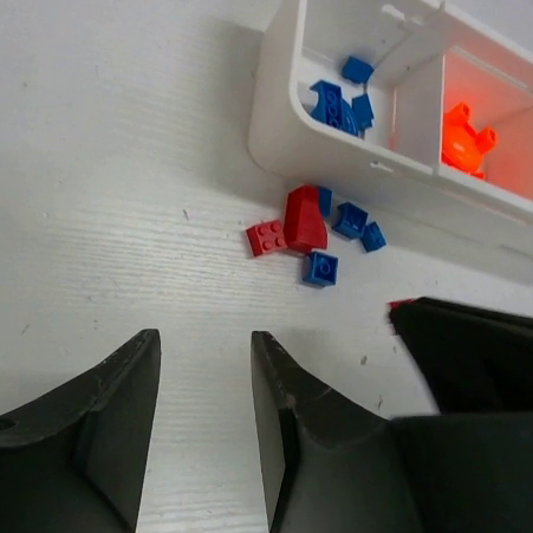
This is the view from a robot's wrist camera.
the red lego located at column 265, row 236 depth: 24 cm.
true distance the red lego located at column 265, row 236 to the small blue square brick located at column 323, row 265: 4 cm.
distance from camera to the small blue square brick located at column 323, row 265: 25 cm.
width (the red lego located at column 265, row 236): 2 cm.
